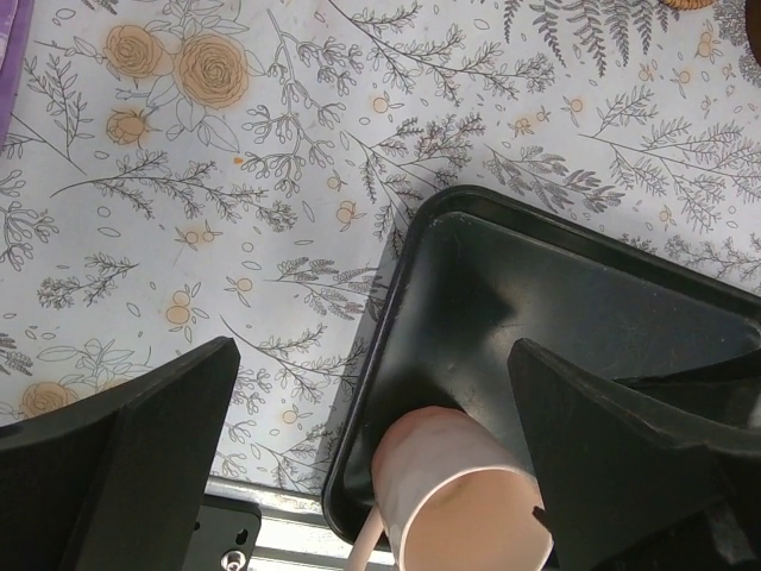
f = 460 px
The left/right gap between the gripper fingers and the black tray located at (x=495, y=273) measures 79 mm to the right.
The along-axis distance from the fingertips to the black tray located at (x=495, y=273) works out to 128 mm.
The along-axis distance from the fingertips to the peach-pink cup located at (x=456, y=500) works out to 11 mm.
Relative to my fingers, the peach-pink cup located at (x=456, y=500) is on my right.
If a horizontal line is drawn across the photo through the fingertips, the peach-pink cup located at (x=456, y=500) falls below it.
